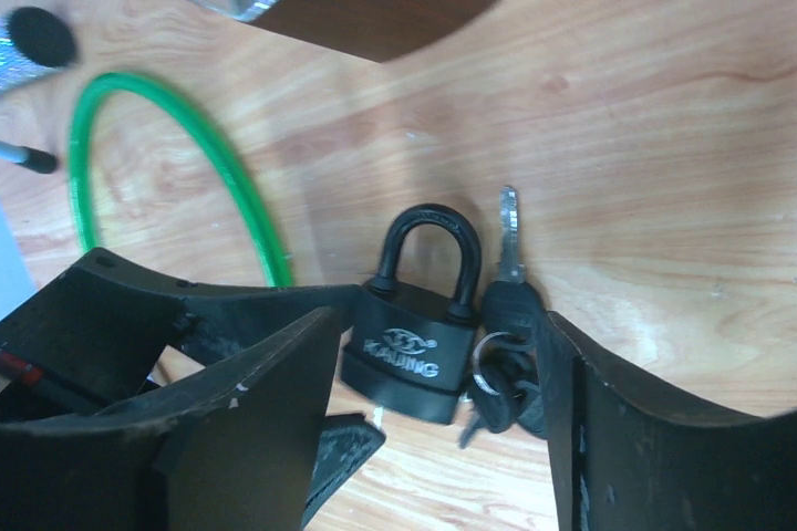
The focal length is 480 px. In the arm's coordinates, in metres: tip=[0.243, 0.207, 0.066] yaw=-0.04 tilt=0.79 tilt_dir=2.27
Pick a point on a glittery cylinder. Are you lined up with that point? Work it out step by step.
Glittery cylinder: pixel (29, 38)
Where the gripper would land if it went straight down: (500, 278)
Error right in the picture ≈ -0.340 m
Error up in the picture ≈ 0.110 m
Picture right, in the arm's axes = (cos(yaw), sin(yaw)) = (cos(-0.04), sin(-0.04)) = (0.999, -0.040)
Picture up, in the arm's axes = (-sin(yaw), cos(yaw)) = (0.040, 0.999)
Move = error right × picture right + error up × picture up = -0.340 × (0.999, -0.040) + 0.110 × (0.040, 0.999) = (-0.335, 0.123) m
Goal = tip + move = (0.243, 0.207) + (-0.335, 0.123) = (-0.092, 0.330) m
Distance to move = √((-0.335)² + 0.123²) = 0.357 m
Lined up (within 0.02 m)? 0.357 ≥ 0.02, so no
